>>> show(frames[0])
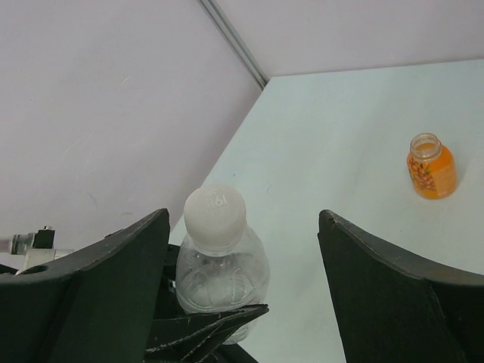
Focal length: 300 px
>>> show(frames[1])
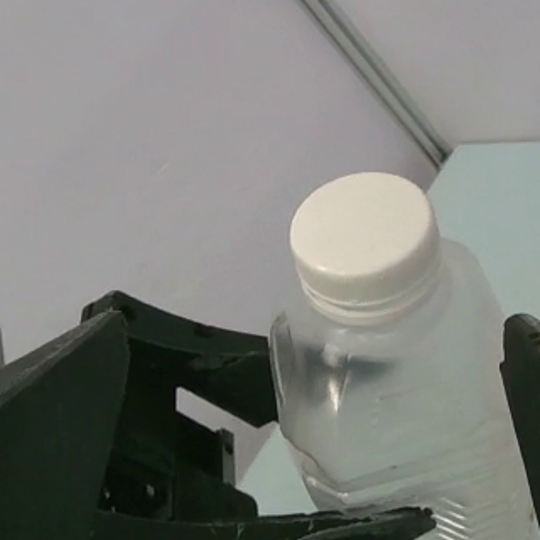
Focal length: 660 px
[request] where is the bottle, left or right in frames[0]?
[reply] right
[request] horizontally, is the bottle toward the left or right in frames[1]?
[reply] right
